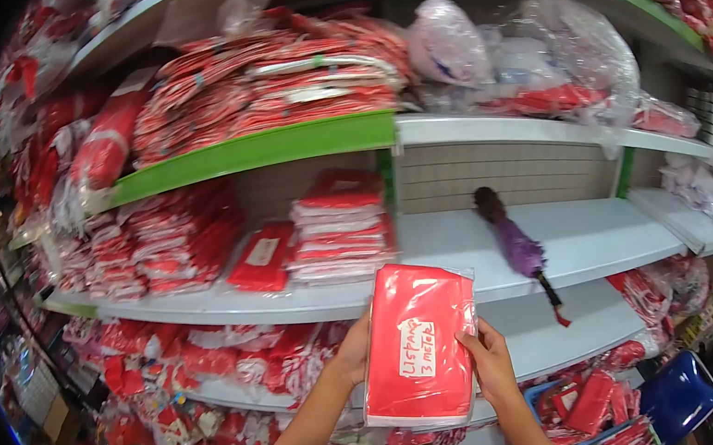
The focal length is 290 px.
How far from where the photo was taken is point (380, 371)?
34.0 centimetres

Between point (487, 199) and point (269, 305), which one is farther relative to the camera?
point (487, 199)

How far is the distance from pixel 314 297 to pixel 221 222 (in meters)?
0.321

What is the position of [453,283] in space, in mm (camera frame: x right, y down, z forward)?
(140, 89, 391)

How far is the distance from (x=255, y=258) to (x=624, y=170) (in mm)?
1237

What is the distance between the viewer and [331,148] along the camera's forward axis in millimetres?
362

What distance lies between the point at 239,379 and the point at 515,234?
833mm

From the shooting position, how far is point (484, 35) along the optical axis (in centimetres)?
33.4

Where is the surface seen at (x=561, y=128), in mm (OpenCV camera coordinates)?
(294, -142, 320)

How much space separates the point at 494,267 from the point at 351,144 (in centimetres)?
37.4

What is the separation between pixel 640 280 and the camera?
69.4 centimetres

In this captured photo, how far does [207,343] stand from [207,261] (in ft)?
1.036

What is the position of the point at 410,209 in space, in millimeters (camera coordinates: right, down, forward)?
(152, -38, 799)

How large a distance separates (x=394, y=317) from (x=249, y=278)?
0.346 meters

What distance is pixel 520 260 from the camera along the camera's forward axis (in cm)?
48.6

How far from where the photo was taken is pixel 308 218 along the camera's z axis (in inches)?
20.19

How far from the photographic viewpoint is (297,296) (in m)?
0.540

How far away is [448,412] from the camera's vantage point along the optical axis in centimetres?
31.0

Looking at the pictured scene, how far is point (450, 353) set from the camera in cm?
34.3
